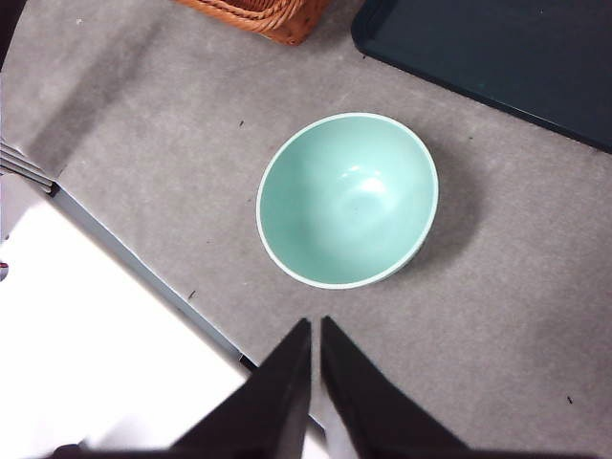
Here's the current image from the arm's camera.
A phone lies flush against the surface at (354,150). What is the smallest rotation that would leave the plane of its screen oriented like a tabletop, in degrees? 60
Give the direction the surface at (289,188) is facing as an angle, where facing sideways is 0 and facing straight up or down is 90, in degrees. 27
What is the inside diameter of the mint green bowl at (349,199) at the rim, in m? 0.12
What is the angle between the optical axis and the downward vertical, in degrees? 27
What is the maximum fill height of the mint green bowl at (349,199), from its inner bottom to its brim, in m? 0.05
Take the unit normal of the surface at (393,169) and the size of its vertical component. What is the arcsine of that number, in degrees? 41
